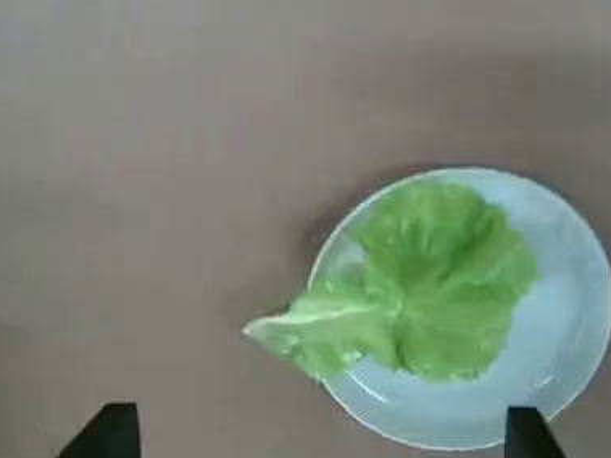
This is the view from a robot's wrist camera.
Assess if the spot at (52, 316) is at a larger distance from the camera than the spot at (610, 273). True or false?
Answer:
true
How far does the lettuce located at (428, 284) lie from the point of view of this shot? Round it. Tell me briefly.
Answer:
The camera sees the lettuce located at (428, 284) at a depth of 36 cm.
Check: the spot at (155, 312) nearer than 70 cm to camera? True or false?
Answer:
true
